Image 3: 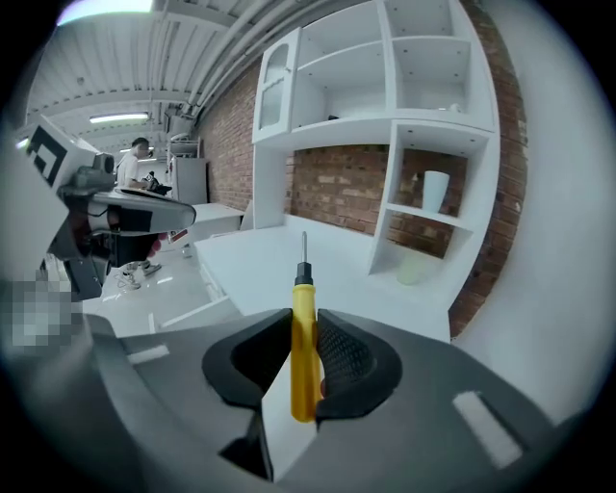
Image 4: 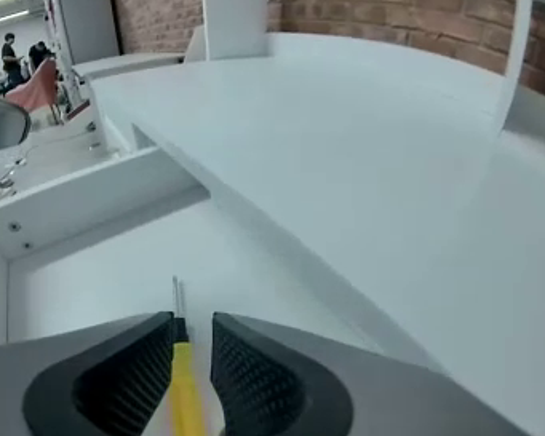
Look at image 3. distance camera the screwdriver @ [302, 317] I'd estimate 11.0 cm.
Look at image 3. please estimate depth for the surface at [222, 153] Its depth is about 166.8 cm.
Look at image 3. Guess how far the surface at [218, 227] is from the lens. 125.9 cm, roughly.
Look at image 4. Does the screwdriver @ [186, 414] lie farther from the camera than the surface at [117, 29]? no
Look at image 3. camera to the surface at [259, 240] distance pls Close to 73.9 cm.
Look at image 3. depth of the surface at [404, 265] Roughly 43.7 cm from the viewpoint.
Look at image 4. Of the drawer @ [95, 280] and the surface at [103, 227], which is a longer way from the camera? I'd go with the surface at [103, 227].
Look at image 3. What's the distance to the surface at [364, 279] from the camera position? I'd estimate 46.6 cm.
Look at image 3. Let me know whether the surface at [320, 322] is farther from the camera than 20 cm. no
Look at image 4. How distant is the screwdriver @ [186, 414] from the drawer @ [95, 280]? It's about 15.7 cm.
